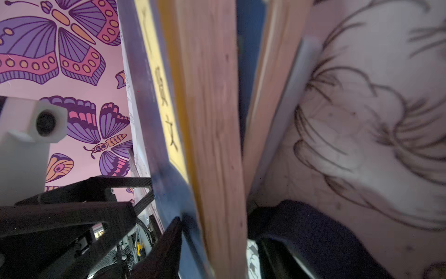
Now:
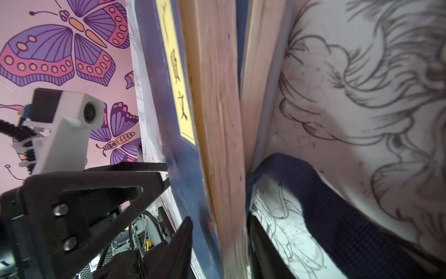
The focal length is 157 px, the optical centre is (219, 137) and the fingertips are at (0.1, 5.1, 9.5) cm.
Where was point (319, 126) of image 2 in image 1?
[348, 185]
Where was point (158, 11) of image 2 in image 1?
[138, 14]
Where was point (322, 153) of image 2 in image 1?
[352, 220]
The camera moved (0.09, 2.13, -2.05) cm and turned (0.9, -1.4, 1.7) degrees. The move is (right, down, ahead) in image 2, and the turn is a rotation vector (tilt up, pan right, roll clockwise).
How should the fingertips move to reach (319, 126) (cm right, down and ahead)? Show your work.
Same point in image 1: (348, 185)
Lens distortion: small
Without the rotation = (348, 185) rotated by (-0.9, 1.4, -1.7) degrees = (357, 185)
Disparity in y = 185 - 126 = 59 px
Pixels from centre = 185 - 137 = 48 px
Depth = (focal length * move down - pixels from centre * move ahead) / disparity = (157 * 2.13 - 48 * (-2.05)) / 59 = (334.41 - (-98.4)) / 59 = 432.81 / 59 = 7.3 cm
Right of the camera = (x - centre x) * depth / focal length = (319 - 219) * 7.3 / 157 = 4.6 cm
Down from the camera = (y - centre y) * depth / focal length = (126 - 137) * 7.3 / 157 = -0.5 cm
Offset = (right, down, depth) - fingertips = (4.6, -0.5, 7.3) - (0.1, 5.1, 9.5) = (4.5, -5.6, -2.2) cm
Is that point where the fingertips would close? no
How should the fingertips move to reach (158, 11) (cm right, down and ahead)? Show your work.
Same point in image 1: (138, 14)
Lens distortion: small
Without the rotation = (138, 14) rotated by (-0.9, 1.4, -1.7) degrees = (140, 22)
Disparity in x = 140 - 158 = -18 px
Pixels from centre = 140 - 219 = -79 px
Depth = (focal length * move right - pixels from centre * move ahead) / disparity = (157 * 0.09 - (-79) * (-2.05)) / (-18) = (14.13 - 161.95) / (-18) = -147.82 / (-18) = 8.2 cm
Right of the camera ~ -3.2 cm
Down from the camera ~ -6.2 cm
Offset = (right, down, depth) - fingertips = (-3.2, -6.2, 8.2) - (0.1, 5.1, 9.5) = (-3.3, -11.3, -1.3) cm
Is that point where the fingertips would close? no
